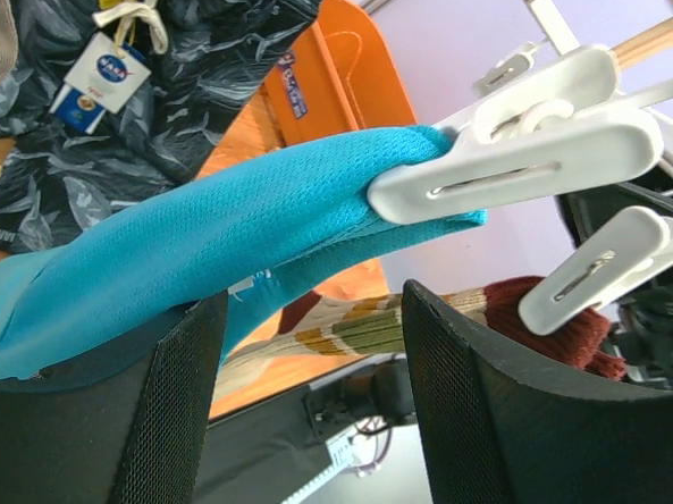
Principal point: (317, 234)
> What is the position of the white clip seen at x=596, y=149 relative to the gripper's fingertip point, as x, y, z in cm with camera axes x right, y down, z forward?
(5.9, -3.8, -5.9)
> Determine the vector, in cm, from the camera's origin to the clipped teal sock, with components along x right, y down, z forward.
(-0.9, -0.3, 10.9)
